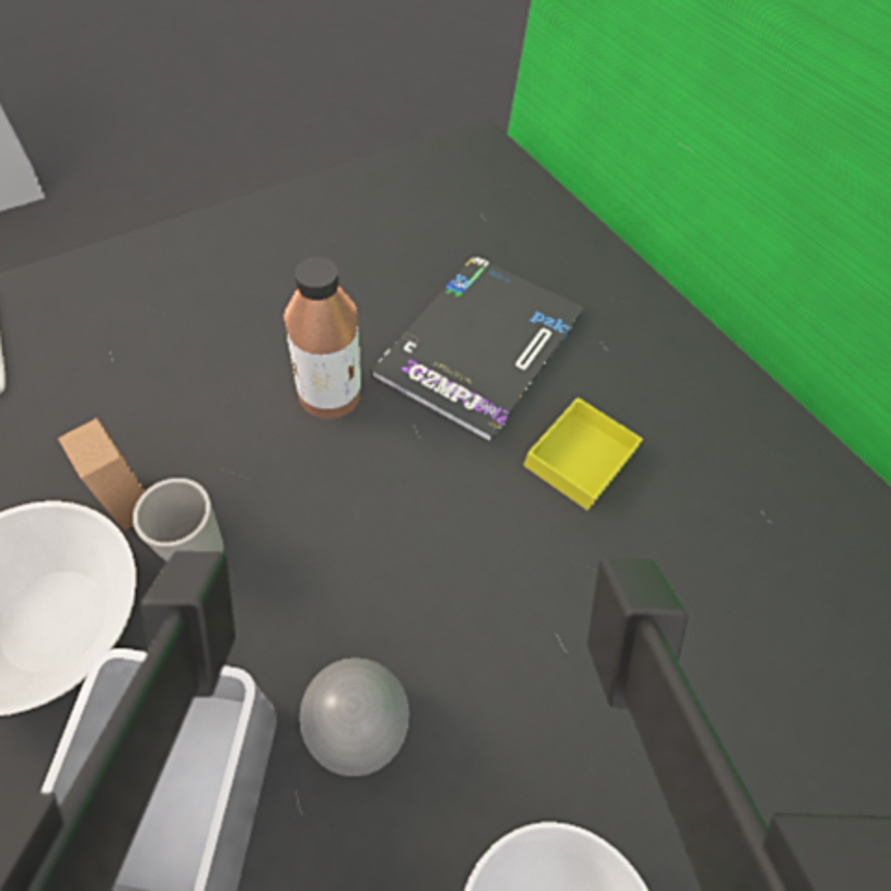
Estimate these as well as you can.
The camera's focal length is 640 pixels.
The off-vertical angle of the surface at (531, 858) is 90 deg.
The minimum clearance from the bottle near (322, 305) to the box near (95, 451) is 146 millimetres.
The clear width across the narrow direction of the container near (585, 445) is 59 millimetres.
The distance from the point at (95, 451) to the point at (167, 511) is 65 millimetres.
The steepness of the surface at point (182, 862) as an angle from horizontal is 0 deg.
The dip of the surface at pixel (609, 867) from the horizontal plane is 83 deg.
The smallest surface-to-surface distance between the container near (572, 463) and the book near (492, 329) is 34 millimetres.
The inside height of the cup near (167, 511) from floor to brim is 57 millimetres.
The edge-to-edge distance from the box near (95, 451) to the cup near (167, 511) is 23 millimetres.
